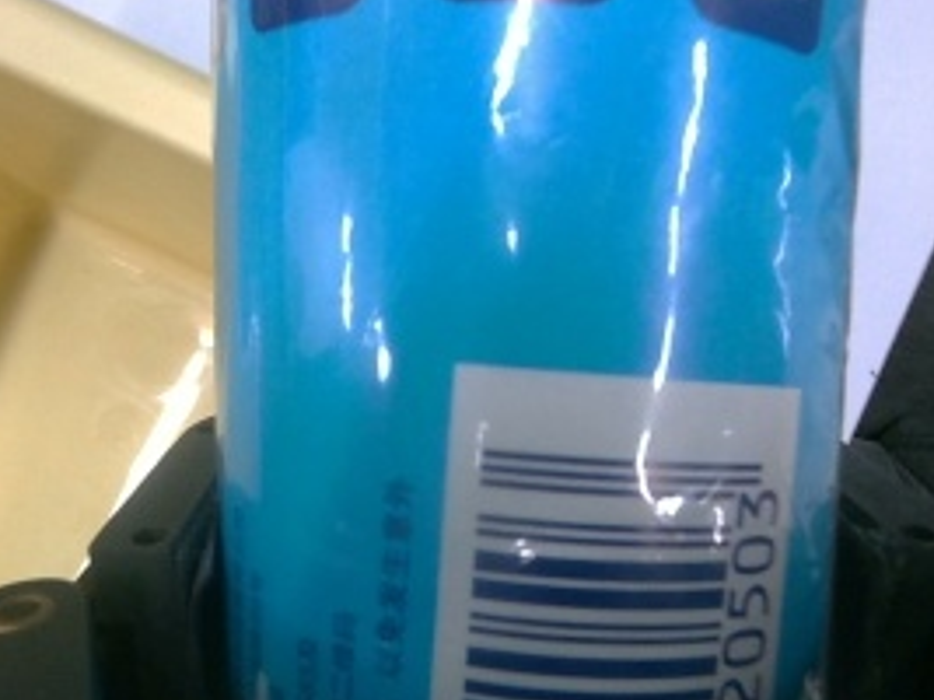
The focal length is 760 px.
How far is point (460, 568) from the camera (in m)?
0.06
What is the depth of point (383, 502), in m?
0.06
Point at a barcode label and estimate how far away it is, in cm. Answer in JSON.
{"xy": [617, 530], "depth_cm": 5.9}
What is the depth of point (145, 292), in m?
0.28
